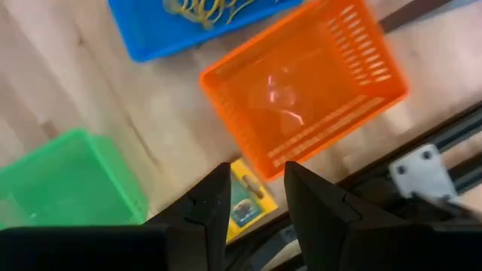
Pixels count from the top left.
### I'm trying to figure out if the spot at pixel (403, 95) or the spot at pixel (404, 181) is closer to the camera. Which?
The spot at pixel (403, 95)

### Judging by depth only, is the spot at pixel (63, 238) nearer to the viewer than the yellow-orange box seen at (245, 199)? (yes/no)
Yes

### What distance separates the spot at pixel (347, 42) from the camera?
239 millimeters

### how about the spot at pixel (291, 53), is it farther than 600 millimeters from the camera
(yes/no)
No

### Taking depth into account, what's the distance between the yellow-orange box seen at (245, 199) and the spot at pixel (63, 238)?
243 millimeters

